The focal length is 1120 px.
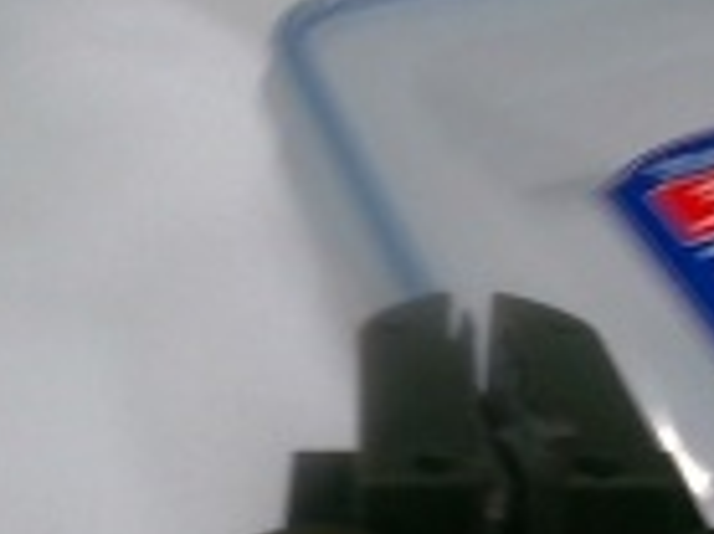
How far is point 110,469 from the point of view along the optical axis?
22.6 centimetres

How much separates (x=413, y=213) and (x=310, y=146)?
0.091 feet

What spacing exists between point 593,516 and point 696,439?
0.07 meters

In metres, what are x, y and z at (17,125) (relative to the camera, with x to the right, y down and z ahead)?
(-0.094, -0.039, 0.313)

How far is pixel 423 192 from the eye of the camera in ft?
0.59

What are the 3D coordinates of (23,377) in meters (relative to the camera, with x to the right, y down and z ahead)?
(-0.074, 0.025, 0.245)

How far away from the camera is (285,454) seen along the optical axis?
0.23 m

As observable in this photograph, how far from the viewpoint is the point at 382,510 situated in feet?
0.25

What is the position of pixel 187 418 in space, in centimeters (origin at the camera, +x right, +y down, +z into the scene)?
(-3.6, 3.2, 23.5)

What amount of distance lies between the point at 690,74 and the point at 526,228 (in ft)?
0.17

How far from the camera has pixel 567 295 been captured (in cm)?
16.1

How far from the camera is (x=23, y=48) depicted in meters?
0.34

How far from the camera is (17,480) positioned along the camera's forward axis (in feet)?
0.74

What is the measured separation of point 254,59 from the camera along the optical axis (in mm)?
333

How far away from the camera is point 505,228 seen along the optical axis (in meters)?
0.17

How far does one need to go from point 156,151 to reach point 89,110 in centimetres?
2.9
